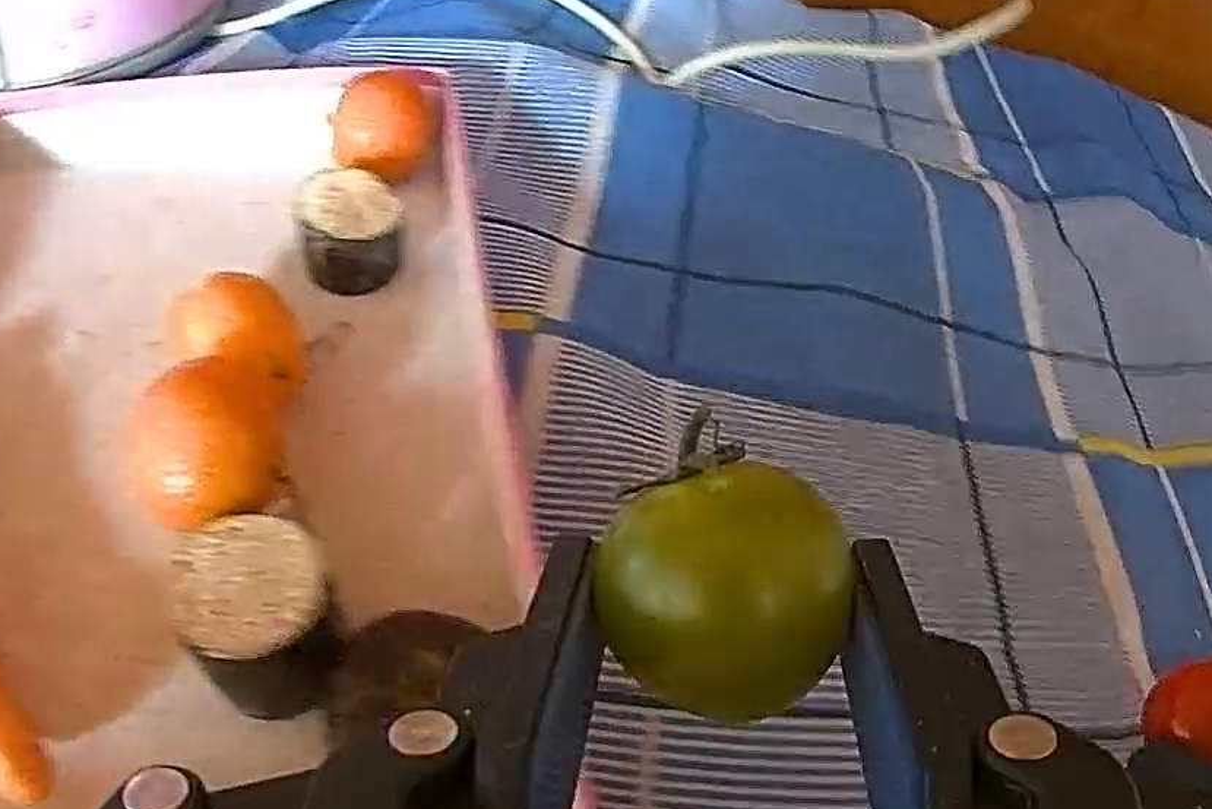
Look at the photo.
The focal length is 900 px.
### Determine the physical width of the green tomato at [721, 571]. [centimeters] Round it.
3 cm

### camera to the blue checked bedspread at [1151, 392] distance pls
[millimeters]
313 mm

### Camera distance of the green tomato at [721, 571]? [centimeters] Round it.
10 cm

